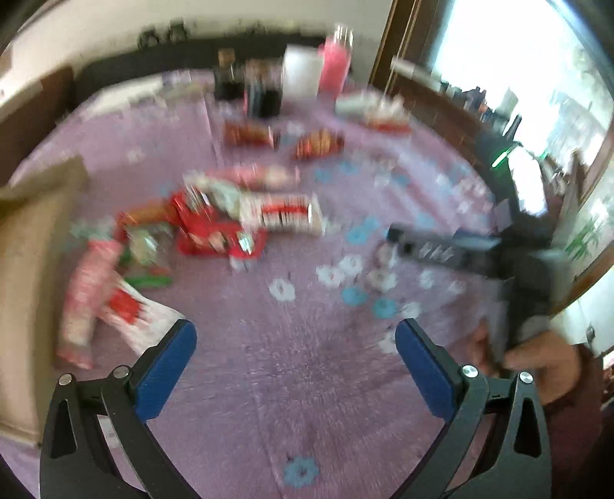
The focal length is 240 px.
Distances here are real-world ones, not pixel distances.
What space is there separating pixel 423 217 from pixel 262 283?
8.32 inches

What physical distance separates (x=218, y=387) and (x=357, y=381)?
0.093 m

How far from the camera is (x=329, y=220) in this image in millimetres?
227

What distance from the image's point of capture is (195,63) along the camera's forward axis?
0.944 m

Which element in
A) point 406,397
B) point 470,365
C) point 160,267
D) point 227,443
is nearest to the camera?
point 470,365

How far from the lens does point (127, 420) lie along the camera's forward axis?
4.0cm

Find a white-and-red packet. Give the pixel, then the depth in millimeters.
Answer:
(284,213), 207 millimeters

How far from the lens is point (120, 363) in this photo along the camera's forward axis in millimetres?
116

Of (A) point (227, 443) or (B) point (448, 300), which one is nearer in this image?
(A) point (227, 443)

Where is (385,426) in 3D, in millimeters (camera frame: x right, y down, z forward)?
(62, 120, 123)

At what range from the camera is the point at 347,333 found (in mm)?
163

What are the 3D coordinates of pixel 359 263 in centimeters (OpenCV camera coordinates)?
(5.6, 1.0, 20.3)

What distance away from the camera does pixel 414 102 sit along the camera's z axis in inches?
37.26

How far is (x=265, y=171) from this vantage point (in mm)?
234

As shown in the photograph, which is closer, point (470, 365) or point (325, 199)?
point (470, 365)

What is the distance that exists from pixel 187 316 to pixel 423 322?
7.37 inches

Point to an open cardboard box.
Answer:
[27,245]

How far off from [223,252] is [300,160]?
0.534 feet

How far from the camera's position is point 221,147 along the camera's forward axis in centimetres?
27.1
